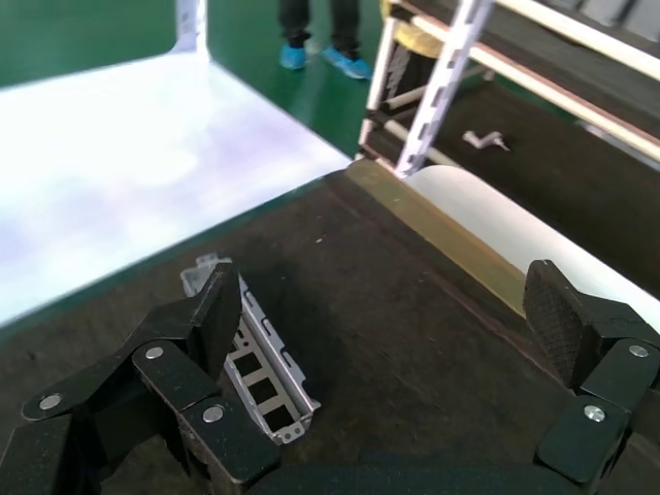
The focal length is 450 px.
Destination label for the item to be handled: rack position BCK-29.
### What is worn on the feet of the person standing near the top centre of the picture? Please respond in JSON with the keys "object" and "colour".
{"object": "shoes", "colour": "blue"}

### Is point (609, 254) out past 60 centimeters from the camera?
Yes

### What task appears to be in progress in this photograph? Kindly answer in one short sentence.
The gripper appears to be positioned to pick up a metal part from the dark surface.

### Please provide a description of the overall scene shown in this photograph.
The view looks down past two black gripper fingers at a dark work surface on which a perforated metal part rests. A bright white panel occupies the upper left, and a rack-like frame with pale rails stands at the upper right. In the background, a person's legs are visible on a green floor.

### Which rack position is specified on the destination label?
Rack position BCK-29.

